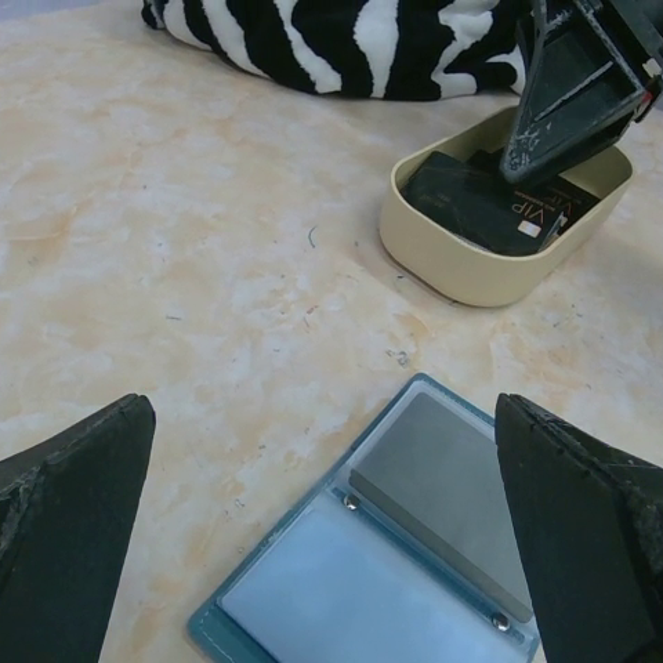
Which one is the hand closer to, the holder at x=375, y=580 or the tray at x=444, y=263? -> The holder.
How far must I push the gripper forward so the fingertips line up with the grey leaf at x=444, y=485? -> 28 mm.
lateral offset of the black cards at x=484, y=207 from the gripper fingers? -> Right by 94 mm.
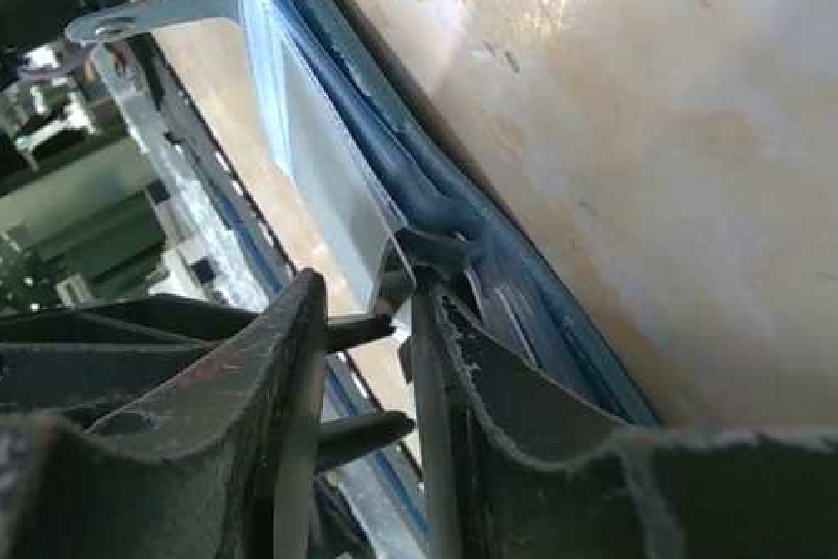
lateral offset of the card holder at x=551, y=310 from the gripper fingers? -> Right by 30 mm.
